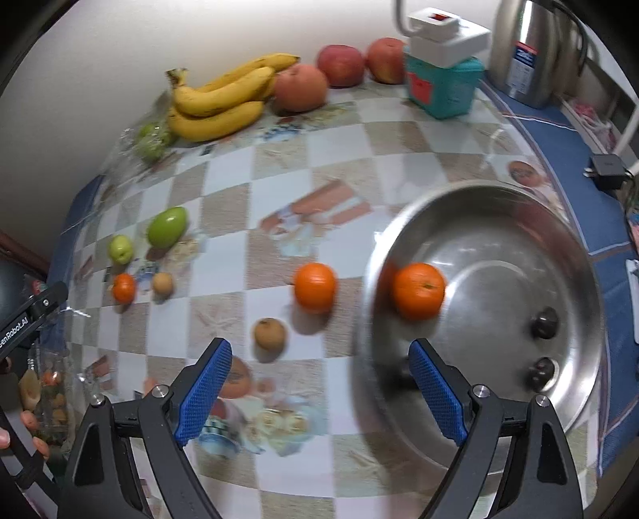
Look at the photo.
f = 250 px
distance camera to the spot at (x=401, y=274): 157 mm
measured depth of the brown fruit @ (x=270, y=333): 170 mm
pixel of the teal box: (x=439, y=88)
